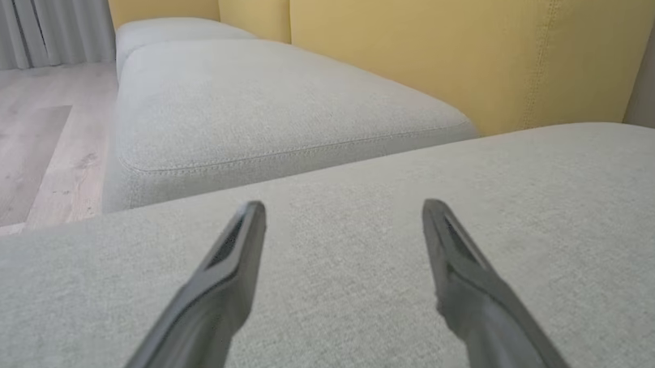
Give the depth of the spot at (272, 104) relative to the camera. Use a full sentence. The spot at (272, 104) sits 59.8 centimeters from the camera.
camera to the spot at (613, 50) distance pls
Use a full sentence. Seen from the camera, the spot at (613, 50) lies at a depth of 64.2 centimeters.
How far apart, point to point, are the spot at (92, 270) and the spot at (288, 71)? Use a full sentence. The distance from the spot at (92, 270) to the spot at (288, 71) is 65.1 centimeters.
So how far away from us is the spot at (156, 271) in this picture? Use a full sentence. From where the picture was taken, the spot at (156, 271) is about 21.5 centimeters away.
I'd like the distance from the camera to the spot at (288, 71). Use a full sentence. The range from the camera to the spot at (288, 71) is 80.7 centimeters.
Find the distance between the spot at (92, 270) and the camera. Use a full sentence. Measured from the camera, the spot at (92, 270) is 22.0 centimeters away.
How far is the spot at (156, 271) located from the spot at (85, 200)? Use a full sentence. The Euclidean distance from the spot at (156, 271) to the spot at (85, 200) measures 103.1 centimeters.
